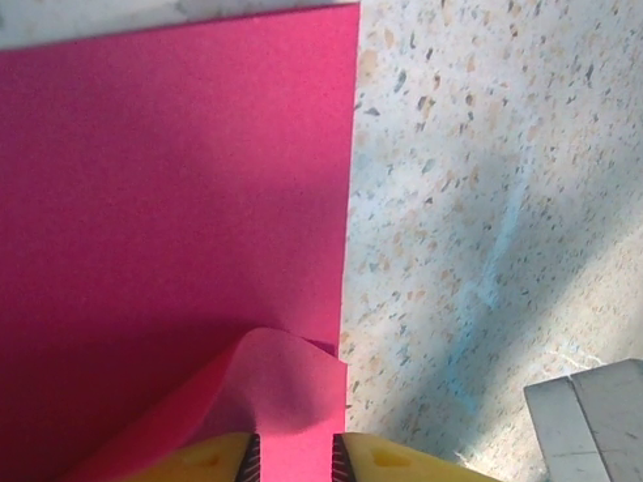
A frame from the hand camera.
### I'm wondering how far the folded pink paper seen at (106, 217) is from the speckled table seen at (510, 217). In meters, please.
Around 0.11 meters.

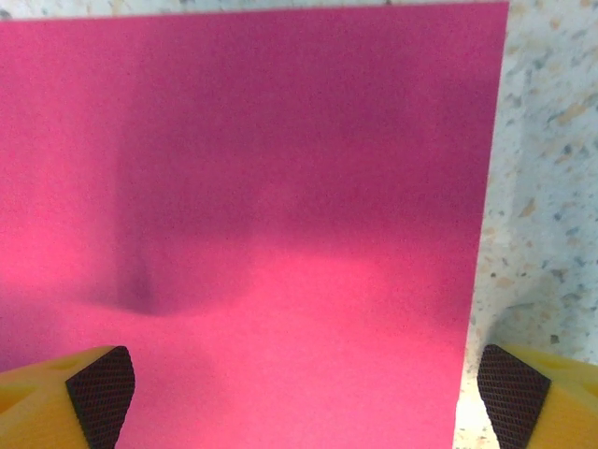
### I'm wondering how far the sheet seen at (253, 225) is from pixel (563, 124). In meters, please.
Around 0.08 meters.

